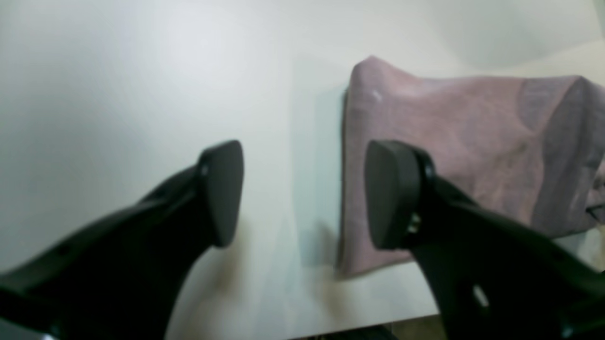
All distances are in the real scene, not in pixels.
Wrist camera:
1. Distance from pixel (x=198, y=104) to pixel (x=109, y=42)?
The estimated distance from pixel (x=198, y=104) to pixel (x=109, y=42) is 5.7 cm.
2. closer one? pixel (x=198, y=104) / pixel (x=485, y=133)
In the comparison between pixel (x=198, y=104) and pixel (x=485, y=133), the closer to the camera is pixel (x=198, y=104).
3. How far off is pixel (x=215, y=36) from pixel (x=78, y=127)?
Pixel (x=78, y=127) and pixel (x=215, y=36) are 9.4 cm apart.
